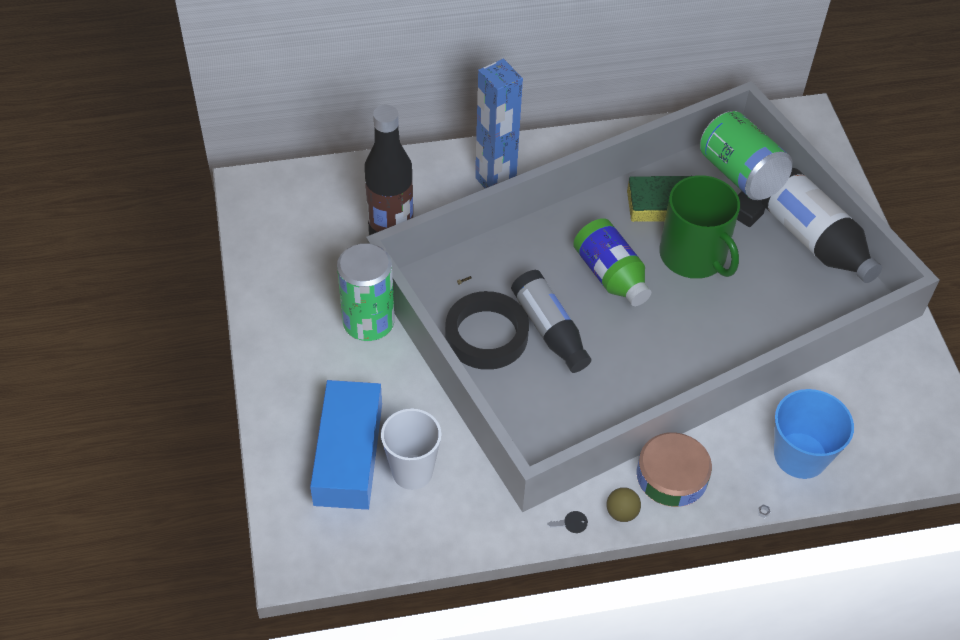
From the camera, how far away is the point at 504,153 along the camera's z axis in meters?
1.812

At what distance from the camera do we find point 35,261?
8.644 ft

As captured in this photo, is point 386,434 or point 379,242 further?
point 379,242

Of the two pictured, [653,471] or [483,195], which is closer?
[653,471]

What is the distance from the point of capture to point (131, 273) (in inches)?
103.25

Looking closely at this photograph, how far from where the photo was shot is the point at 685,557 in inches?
90.27

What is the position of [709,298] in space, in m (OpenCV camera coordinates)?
(0.298, -0.028, 1.772)

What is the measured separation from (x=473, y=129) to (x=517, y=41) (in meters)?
0.176

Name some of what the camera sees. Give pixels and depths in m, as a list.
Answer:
- bottle [551,319]: 1.687 m

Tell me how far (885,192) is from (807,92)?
1.016ft

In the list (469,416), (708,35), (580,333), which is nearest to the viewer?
(469,416)

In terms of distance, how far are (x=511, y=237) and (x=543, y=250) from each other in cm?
4.7

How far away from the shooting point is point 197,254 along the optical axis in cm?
265.4

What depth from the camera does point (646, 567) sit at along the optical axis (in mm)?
2280

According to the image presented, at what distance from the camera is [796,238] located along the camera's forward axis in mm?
1835

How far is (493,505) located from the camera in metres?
1.589

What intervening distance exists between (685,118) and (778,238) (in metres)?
0.208

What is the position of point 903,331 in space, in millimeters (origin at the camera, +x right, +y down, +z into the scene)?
(543, 15, 1751)
